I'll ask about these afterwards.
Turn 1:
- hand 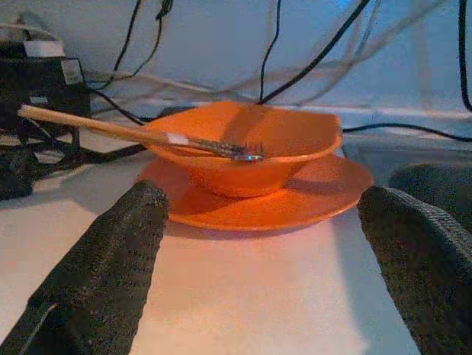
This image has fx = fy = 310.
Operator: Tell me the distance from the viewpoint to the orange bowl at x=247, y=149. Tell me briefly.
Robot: Looks like 360 mm.
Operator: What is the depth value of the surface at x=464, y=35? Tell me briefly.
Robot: It's about 345 mm away.
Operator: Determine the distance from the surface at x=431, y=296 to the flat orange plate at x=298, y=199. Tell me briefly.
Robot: Roughly 230 mm in a straight line.
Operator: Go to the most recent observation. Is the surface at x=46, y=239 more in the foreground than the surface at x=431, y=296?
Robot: No.
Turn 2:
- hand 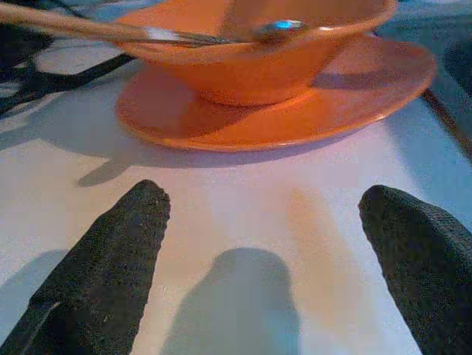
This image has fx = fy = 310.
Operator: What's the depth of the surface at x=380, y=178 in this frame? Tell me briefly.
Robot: Estimated at 161 mm.
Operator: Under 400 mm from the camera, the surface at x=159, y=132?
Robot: Yes.
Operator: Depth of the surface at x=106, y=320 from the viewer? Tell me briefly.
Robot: It's 63 mm away.
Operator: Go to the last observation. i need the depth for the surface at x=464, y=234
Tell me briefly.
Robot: 67 mm.
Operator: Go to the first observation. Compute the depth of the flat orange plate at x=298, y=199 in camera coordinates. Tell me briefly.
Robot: Looks like 295 mm.
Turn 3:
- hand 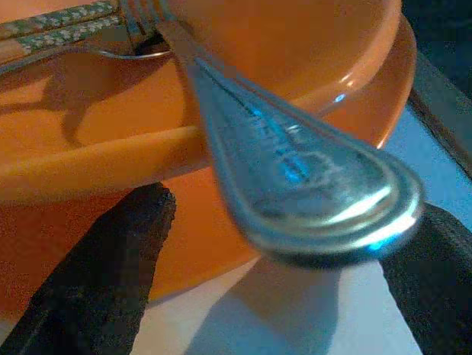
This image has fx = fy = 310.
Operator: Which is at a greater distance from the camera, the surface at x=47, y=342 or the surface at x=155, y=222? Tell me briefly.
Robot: The more distant is the surface at x=155, y=222.
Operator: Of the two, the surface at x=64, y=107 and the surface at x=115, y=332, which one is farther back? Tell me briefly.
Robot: The surface at x=64, y=107 sits farther back.
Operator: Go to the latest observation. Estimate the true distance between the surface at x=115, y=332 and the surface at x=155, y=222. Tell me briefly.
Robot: approx 29 mm
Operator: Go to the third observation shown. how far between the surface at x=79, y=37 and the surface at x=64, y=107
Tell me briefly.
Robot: It's about 29 mm.
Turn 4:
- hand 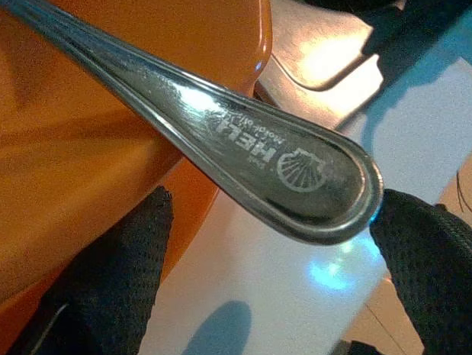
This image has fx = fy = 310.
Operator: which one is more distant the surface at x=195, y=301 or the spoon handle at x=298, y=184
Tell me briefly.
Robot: The surface at x=195, y=301, it's more distant.
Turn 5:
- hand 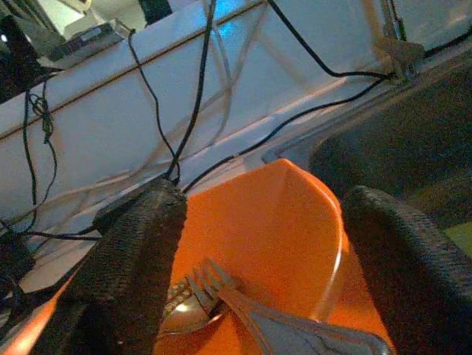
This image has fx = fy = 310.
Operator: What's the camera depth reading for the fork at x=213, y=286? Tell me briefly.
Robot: The depth is 212 mm.
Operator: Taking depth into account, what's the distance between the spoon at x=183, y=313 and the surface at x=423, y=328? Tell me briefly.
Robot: Estimated: 164 mm.
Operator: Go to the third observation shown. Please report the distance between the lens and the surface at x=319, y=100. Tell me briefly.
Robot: The camera is 66 mm from the surface at x=319, y=100.
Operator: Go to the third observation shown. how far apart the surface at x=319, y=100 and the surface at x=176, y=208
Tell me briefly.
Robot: approx 58 mm
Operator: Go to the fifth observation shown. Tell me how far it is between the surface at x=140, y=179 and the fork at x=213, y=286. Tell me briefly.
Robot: Around 338 mm, point to point.
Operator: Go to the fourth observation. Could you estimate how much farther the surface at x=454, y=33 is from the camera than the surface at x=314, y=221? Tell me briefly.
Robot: About 161 mm further away.
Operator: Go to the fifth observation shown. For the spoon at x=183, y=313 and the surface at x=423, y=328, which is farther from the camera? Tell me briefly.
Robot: That would be the spoon at x=183, y=313.
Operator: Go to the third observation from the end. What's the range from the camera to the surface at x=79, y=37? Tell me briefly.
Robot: Roughly 124 mm.
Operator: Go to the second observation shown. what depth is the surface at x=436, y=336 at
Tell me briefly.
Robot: Estimated at 65 mm.
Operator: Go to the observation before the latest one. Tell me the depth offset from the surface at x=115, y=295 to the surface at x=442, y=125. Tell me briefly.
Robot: The gap is 144 mm.
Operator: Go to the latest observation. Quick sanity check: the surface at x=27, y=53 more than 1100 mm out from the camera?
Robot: No.
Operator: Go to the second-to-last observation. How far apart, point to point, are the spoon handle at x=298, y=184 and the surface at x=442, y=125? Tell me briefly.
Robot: It's about 193 mm.
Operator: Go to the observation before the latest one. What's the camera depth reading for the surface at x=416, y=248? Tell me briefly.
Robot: About 76 mm.
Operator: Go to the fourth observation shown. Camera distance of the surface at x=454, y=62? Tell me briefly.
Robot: 225 mm, roughly.
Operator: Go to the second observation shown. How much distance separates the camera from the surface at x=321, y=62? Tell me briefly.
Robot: The surface at x=321, y=62 sits about 179 mm away.
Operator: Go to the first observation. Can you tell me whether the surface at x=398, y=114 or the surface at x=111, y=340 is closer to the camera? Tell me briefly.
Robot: The surface at x=111, y=340 is closer.
